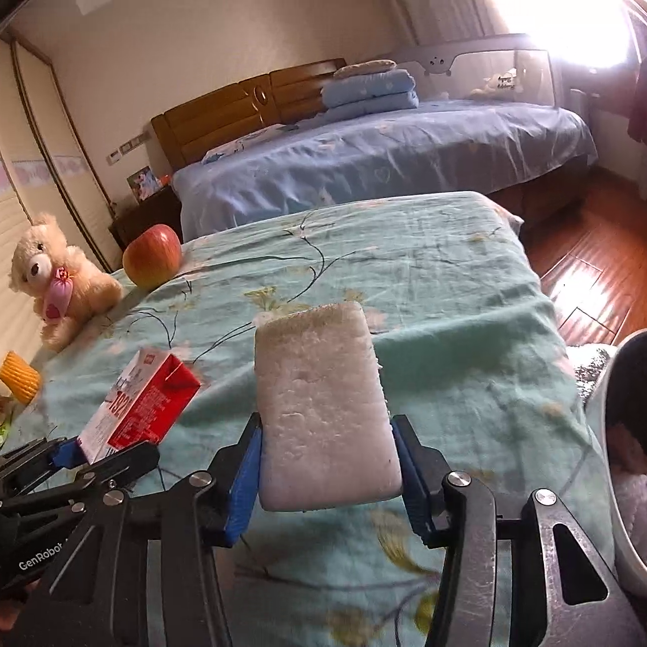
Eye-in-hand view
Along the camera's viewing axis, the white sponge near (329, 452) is ninety-three millimetres out.
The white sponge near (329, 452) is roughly forty-four millimetres across.
